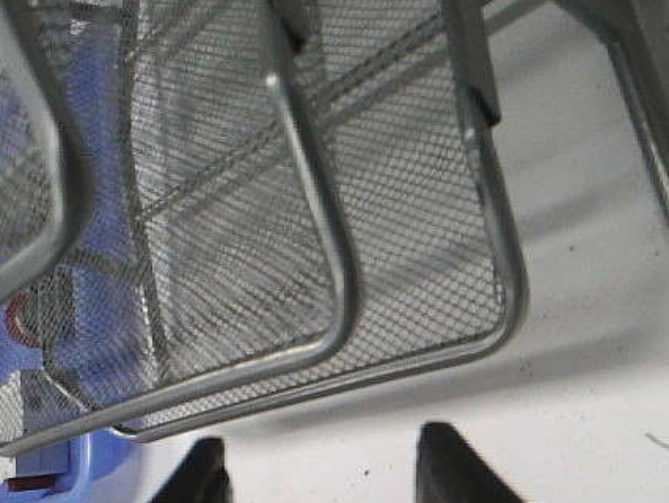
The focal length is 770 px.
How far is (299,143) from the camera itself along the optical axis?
140mm

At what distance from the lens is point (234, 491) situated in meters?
0.36

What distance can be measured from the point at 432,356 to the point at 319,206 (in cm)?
8.9

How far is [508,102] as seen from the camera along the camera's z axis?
263 mm

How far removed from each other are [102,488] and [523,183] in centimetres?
32.6

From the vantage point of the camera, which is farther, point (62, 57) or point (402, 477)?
point (402, 477)

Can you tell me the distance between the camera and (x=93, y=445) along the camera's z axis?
1.394ft

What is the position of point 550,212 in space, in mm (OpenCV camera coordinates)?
(68, -12, 246)

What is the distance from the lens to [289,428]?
0.33m

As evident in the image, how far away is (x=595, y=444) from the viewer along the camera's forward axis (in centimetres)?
22.6

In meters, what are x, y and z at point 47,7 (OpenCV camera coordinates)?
(-0.044, -0.037, 0.119)

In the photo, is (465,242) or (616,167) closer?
(616,167)

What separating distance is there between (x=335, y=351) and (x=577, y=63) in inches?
5.42

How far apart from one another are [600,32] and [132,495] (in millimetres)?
348

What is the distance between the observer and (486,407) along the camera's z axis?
256 mm

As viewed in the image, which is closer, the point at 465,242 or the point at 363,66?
the point at 465,242

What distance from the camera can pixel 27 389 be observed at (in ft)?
1.05

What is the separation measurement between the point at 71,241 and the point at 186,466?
2.00 inches

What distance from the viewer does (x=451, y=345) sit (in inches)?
8.35

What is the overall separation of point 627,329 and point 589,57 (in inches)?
3.29

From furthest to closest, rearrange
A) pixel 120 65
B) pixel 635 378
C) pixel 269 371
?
1. pixel 120 65
2. pixel 635 378
3. pixel 269 371

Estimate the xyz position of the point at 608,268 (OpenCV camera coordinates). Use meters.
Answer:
(0.080, 0.005, 0.229)

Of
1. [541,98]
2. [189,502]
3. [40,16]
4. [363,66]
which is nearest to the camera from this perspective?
[189,502]
